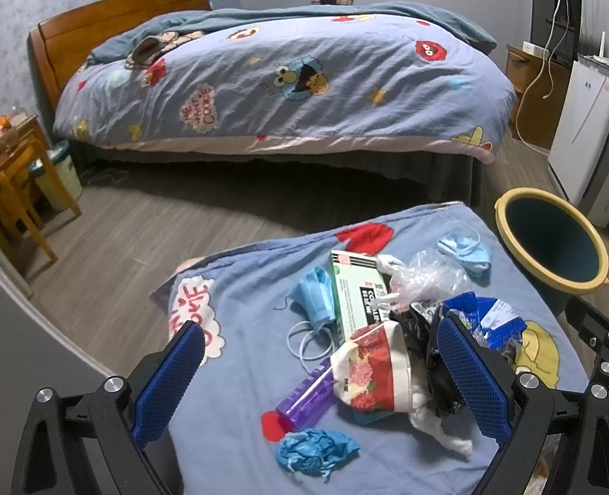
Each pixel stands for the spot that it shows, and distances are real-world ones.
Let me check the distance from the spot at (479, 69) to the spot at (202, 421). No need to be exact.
0.75 metres

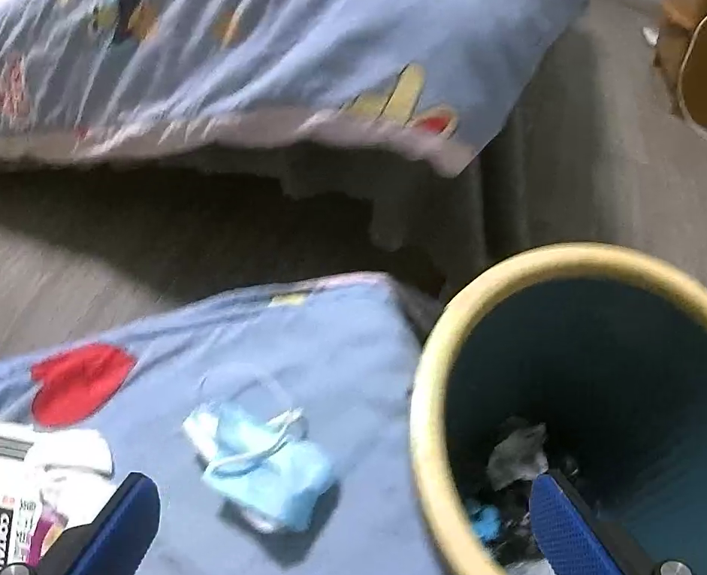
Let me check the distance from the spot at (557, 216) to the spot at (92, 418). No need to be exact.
0.71 metres

